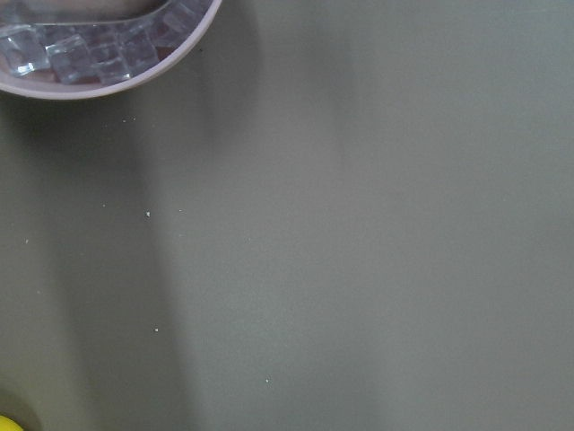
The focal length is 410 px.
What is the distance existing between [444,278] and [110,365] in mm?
297

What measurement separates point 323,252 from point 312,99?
12.7 cm

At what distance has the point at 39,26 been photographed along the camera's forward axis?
25.0cm

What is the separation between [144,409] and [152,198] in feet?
0.61

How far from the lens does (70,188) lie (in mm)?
328

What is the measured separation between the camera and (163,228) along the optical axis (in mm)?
339

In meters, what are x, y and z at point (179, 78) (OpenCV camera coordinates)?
(-0.084, -0.105, 0.321)

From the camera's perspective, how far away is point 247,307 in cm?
35.4

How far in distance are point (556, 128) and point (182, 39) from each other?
30.9 centimetres

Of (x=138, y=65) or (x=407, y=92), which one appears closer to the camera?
(x=138, y=65)

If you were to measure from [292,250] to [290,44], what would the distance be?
165mm

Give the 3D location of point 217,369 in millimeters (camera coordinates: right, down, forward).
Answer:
(-61, 135, 361)

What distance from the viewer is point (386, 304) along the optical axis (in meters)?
0.36

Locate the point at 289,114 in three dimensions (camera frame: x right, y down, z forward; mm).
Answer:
(1, -80, 332)

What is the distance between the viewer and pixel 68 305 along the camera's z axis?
13.49 inches

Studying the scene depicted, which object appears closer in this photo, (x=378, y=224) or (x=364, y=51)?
(x=364, y=51)

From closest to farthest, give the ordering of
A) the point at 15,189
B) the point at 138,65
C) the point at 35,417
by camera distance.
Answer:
the point at 138,65 → the point at 15,189 → the point at 35,417

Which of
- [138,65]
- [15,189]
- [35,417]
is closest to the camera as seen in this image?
[138,65]

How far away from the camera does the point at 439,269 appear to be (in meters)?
0.36

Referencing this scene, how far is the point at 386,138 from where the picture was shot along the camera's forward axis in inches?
13.41

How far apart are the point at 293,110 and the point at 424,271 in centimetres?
17.7

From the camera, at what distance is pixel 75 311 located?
34.4cm

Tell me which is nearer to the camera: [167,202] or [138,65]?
[138,65]
